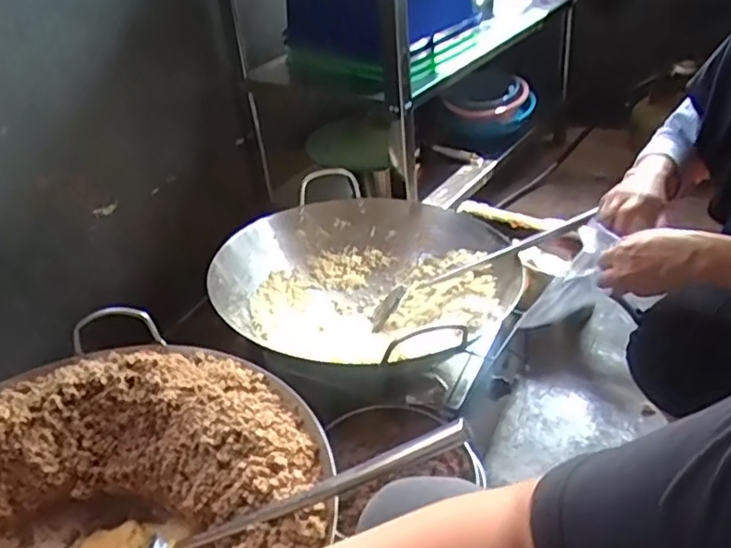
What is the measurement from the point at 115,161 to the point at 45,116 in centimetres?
16.3

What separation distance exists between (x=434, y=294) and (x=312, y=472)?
0.479 meters

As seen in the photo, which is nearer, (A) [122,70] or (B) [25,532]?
(B) [25,532]

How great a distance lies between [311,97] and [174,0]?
0.342m

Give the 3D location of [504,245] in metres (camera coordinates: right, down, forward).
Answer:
(0.247, -0.050, 1.151)

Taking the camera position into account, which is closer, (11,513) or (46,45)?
(11,513)

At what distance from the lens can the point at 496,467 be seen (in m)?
1.079

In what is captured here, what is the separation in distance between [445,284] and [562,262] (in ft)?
1.118

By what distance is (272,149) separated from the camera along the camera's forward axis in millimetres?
1525

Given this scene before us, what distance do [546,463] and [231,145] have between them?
95.5cm

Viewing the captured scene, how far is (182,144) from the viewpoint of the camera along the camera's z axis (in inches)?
54.60

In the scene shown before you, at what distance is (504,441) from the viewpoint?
1.117 metres

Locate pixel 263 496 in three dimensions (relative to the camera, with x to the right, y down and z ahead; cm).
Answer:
(-11.3, 24.8, 72.0)

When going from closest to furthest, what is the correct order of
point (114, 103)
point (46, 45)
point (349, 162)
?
point (46, 45), point (114, 103), point (349, 162)

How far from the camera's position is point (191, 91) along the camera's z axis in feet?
4.523

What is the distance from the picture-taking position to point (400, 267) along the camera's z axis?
4.118 feet

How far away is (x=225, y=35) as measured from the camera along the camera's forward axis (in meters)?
1.357

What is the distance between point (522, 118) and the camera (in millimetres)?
1687

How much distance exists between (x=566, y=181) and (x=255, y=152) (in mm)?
872

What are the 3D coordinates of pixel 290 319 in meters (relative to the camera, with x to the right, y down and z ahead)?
(-0.133, 0.080, 1.151)

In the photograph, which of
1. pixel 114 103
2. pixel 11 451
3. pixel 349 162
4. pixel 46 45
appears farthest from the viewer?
pixel 349 162

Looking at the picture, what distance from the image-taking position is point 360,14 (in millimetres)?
1229

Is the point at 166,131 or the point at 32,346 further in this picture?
the point at 166,131
